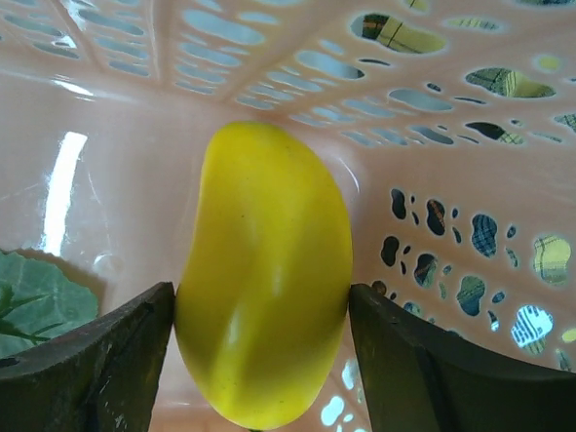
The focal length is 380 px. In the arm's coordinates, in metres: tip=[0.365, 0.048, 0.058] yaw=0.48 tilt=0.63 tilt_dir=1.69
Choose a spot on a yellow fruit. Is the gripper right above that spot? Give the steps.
Yellow fruit: at (266, 274)
Spot straight below the gripper: (262, 289)
Gap right in the picture: about -0.006 m
Gap up in the picture: about 0.018 m
Picture right, in the arm's axes = (cos(yaw), sin(yaw)) = (cos(0.48), sin(0.48)) = (0.887, 0.462)
Picture up, in the arm's axes = (-sin(yaw), cos(yaw)) = (-0.462, 0.887)
Move = gap right * picture right + gap up * picture up = -0.006 * (0.887, 0.462) + 0.018 * (-0.462, 0.887) = (-0.014, 0.013) m
Target = tip + move = (0.365, 0.048) + (-0.014, 0.013) = (0.351, 0.061) m
Distance to move = sqrt((-0.014)^2 + 0.013^2) = 0.019 m
Lined up (within 0.02 m)? 0.019 < 0.02, so yes
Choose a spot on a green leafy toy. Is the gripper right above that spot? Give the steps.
Green leafy toy: at (8, 302)
Spot straight below the gripper: (262, 289)
Gap right in the picture: about -0.103 m
Gap up in the picture: about -0.011 m
Picture right, in the arm's axes = (cos(yaw), sin(yaw)) = (cos(0.48), sin(0.48)) = (0.887, 0.462)
Picture up, in the arm's axes = (-sin(yaw), cos(yaw)) = (-0.462, 0.887)
Move = gap right * picture right + gap up * picture up = -0.103 * (0.887, 0.462) + (-0.011) * (-0.462, 0.887) = (-0.086, -0.057) m
Target = tip + move = (0.365, 0.048) + (-0.086, -0.057) = (0.279, -0.009) m
Distance to move = sqrt((-0.086)^2 + (-0.057)^2) = 0.103 m
Lined up (within 0.02 m)? 0.103 >= 0.02, so no
